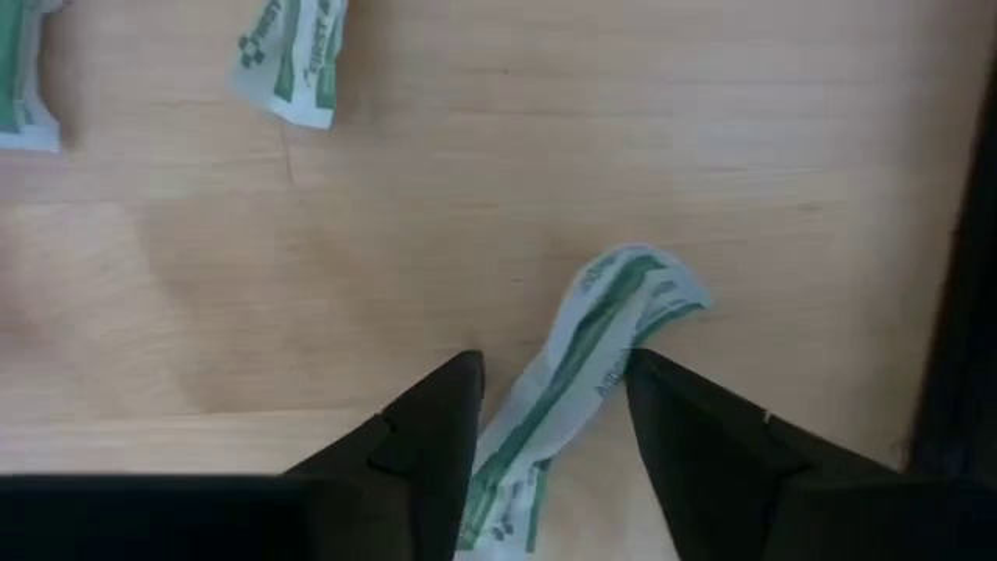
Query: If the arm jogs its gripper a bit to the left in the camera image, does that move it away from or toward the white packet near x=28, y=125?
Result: toward
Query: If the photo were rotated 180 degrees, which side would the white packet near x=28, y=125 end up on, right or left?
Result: right
